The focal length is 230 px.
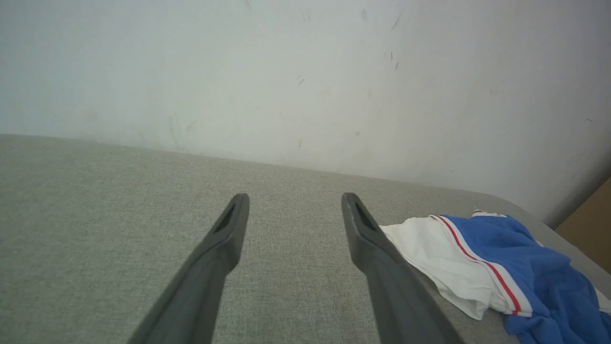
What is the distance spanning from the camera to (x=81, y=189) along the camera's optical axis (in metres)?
0.238

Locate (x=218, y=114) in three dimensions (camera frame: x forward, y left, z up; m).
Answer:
(0.466, 0.170, 0.102)

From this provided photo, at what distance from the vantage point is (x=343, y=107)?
498mm

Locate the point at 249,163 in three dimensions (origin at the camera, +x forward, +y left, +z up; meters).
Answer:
(0.384, 0.090, 0.004)

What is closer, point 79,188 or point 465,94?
point 79,188

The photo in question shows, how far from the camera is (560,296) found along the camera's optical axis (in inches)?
8.94

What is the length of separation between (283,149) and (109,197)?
1.102 ft

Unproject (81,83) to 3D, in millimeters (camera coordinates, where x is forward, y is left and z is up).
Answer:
(398, 390, 144)

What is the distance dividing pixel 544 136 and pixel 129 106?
3.313 feet

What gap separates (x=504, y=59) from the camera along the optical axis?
494 millimetres

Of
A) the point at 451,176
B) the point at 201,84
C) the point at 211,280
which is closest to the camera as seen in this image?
the point at 211,280

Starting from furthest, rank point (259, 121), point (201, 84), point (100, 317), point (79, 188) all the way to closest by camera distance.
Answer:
point (259, 121) > point (201, 84) > point (79, 188) > point (100, 317)

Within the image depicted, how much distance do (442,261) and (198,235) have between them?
0.838 ft

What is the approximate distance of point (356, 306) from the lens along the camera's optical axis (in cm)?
19.5

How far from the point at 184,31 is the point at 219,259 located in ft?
1.421

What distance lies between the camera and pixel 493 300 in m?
0.218

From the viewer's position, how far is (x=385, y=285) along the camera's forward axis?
0.065 meters

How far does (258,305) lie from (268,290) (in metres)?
0.015

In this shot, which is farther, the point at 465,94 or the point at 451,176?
the point at 451,176

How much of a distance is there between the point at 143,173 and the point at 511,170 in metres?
0.894

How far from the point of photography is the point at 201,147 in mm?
498

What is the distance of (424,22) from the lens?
1.417 feet
